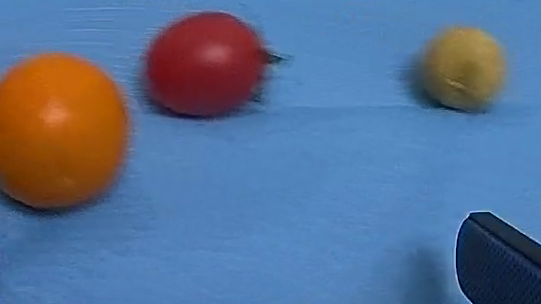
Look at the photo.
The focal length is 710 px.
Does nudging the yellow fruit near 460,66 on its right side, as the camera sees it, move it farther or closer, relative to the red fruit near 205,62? closer
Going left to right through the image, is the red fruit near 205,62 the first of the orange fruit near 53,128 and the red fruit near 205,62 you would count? no
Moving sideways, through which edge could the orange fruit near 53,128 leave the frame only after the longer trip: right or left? right
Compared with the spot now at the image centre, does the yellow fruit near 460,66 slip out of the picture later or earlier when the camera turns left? earlier
